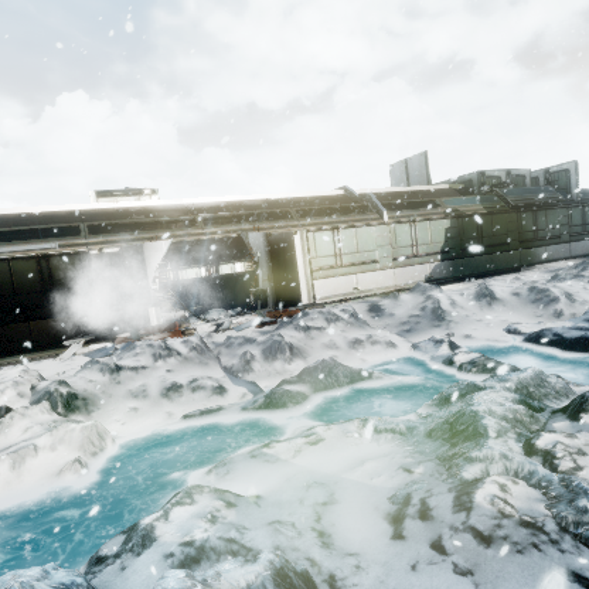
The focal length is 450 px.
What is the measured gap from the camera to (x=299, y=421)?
7.98 m

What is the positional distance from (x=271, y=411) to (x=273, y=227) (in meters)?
9.26

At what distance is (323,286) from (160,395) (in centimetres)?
872

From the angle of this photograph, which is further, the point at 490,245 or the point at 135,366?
the point at 490,245

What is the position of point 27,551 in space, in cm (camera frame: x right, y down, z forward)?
(-319, 309, 543)

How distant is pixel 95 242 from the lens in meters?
14.2

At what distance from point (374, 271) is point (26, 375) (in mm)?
12131

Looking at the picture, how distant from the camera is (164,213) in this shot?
55.3 feet

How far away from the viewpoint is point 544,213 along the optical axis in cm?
2149

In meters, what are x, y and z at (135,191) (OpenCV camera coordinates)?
(-6.71, -4.31, 19.66)

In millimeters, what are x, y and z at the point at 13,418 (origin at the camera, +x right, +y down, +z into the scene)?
(-4802, 2137, 7876)

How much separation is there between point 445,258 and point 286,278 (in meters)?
7.29

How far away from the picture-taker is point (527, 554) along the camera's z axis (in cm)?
353

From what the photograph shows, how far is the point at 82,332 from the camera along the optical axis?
13.6 meters

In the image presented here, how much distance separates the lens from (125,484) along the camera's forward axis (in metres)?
6.87

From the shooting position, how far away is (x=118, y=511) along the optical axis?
6042 millimetres

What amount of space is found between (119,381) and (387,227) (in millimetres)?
11931

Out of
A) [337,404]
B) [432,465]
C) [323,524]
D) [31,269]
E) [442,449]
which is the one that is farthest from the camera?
[31,269]

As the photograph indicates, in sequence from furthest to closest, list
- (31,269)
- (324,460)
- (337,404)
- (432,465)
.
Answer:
(31,269) → (337,404) → (324,460) → (432,465)

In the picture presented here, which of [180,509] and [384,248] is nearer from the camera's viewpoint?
[180,509]

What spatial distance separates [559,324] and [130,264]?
12.5 meters

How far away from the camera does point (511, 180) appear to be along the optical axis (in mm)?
23297

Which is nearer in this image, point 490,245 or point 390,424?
point 390,424
